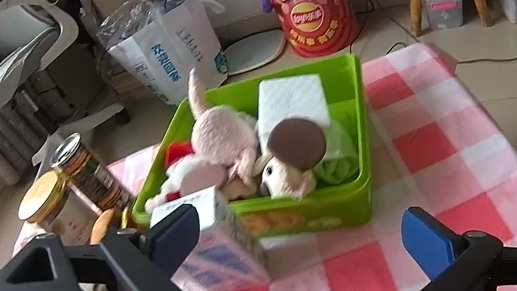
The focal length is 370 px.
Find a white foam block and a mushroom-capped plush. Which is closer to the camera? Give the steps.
White foam block: at (291, 100), depth ≈ 38.9 cm
Mushroom-capped plush: at (296, 143), depth ≈ 33.4 cm
Comparison: 33.4 < 38.9
Closer: mushroom-capped plush
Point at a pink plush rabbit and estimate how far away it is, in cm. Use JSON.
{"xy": [222, 136], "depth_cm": 37.4}
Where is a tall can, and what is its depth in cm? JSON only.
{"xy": [90, 168], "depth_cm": 41.5}
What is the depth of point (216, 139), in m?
0.374
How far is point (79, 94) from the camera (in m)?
1.654
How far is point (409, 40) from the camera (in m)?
1.067
